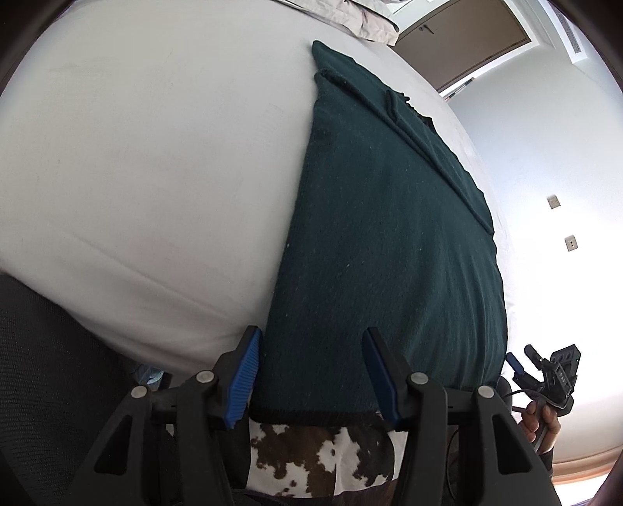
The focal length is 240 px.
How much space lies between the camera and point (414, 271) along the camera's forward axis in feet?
0.592

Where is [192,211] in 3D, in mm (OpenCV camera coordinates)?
(-58, -28, 104)

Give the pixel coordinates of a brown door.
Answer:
(460, 39)

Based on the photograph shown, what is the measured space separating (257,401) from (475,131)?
2604 mm

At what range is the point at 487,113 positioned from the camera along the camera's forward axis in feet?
4.777

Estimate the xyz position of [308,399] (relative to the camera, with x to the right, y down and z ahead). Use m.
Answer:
(-0.001, 0.067, 0.107)

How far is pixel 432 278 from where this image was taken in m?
0.193

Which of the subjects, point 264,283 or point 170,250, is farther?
point 264,283

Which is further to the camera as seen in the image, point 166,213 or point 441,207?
point 441,207

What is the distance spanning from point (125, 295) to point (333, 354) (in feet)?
0.354

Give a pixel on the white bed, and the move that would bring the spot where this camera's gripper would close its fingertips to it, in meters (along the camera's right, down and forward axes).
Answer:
[136,156], offset (-0.093, -0.094, -0.040)

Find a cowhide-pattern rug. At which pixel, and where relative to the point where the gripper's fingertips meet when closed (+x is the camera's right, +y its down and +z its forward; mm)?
(319, 455), offset (8, 127, 27)

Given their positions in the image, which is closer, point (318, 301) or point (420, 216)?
point (318, 301)

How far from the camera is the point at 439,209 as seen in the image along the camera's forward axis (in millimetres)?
259

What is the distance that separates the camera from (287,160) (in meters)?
0.149

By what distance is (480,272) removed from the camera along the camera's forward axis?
292mm

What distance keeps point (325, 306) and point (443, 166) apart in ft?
1.154

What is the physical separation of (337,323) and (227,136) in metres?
0.132

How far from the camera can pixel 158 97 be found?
10.2 cm

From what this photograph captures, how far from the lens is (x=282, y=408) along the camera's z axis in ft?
0.326

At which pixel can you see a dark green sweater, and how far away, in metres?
(389,234), 0.176 metres
